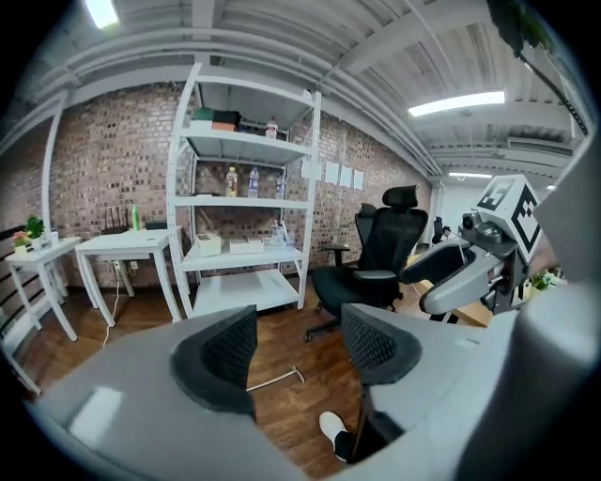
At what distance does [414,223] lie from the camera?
731 millimetres

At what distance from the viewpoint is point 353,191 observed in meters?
2.111

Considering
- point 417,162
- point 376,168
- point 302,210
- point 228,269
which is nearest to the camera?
point 228,269

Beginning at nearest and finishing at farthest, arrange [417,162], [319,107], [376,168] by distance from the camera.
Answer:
[319,107]
[376,168]
[417,162]

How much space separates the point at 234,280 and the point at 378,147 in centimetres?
316.8

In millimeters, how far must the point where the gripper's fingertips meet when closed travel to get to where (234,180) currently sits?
962

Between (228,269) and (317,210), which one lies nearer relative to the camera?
(228,269)

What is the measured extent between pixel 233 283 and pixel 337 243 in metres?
1.574

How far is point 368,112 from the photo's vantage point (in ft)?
5.259

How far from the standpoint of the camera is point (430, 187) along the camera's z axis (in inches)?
161.10

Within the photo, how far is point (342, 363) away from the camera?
2.515 ft

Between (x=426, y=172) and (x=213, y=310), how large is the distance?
6174 millimetres

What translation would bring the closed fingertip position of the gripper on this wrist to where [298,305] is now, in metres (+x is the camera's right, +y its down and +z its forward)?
(-0.041, 0.605, 1.188)

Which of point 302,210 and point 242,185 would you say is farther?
point 302,210

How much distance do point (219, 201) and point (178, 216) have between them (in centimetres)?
77.5

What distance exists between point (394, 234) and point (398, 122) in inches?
89.64

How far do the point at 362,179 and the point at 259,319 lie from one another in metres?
2.405

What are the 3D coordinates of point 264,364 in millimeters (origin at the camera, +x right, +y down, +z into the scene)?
(-243, 825, 732)

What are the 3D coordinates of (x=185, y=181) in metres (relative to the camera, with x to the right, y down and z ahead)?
(-1.098, -0.534, 1.071)

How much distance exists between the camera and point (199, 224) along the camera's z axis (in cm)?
122.8

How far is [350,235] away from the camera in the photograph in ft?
7.564

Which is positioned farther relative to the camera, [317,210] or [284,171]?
[317,210]

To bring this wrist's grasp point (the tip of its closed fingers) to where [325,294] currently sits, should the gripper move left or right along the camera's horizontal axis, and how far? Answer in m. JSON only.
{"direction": "right", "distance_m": 0.139}

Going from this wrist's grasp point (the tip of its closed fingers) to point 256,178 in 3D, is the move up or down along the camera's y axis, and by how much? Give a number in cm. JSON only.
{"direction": "up", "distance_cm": 47.1}

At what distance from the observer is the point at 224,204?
30.89 inches

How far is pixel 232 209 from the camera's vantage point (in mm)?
1356

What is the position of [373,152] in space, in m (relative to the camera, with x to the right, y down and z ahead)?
(1.288, -1.537, 2.167)
